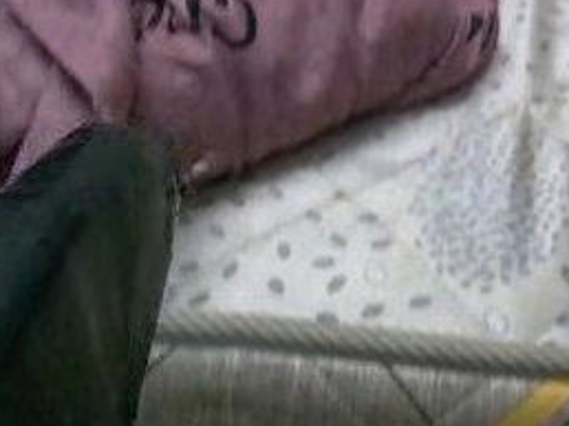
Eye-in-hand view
Prompt: Say whether the surface at (285, 113) is located less than 300 millimetres from the camera that shot this.
Response: no

Prompt: Which is farther out, the surface at (298, 27) or the surface at (545, 365)?
Response: the surface at (298, 27)

Prompt: Which of the surface at (164, 405) and the surface at (67, 206) is at the front, depth-wise?
Response: the surface at (67, 206)

Prompt: what depth is the surface at (201, 307) at
Give it in mm.
Response: 340 millimetres

Prompt: The surface at (155, 34): more than 450 millimetres from the lens or not?
Response: no

Prompt: For the log: distance between the surface at (201, 307) and the surface at (545, 365) in mm?
Response: 125 millimetres

